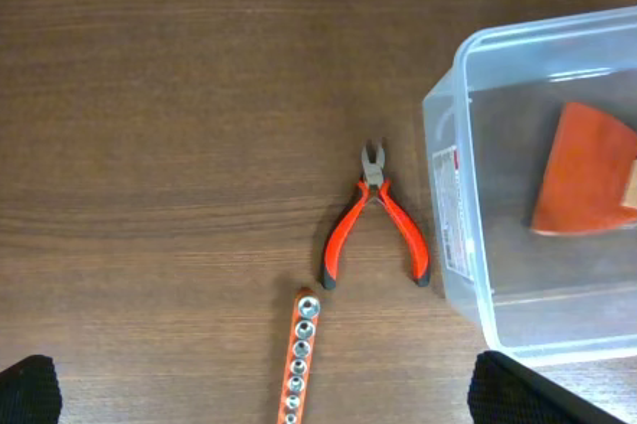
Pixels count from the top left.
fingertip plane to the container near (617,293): 0.218 m
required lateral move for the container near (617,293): right
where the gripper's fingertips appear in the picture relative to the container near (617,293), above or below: below
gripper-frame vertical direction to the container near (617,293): down
